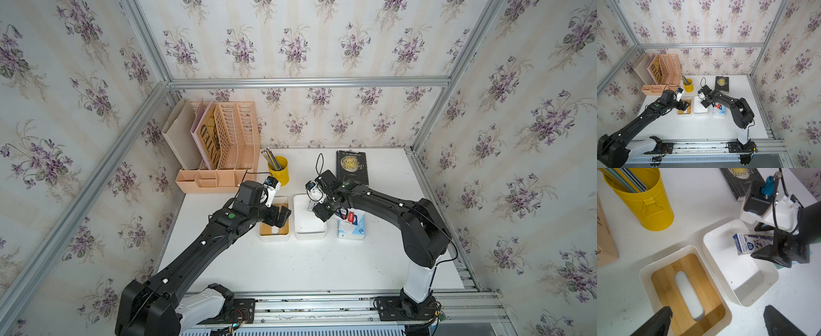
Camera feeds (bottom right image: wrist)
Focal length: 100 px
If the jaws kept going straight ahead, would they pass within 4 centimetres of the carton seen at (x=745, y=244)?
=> No
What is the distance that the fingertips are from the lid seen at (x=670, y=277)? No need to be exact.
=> 18 centimetres
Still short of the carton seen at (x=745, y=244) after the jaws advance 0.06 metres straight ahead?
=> Yes
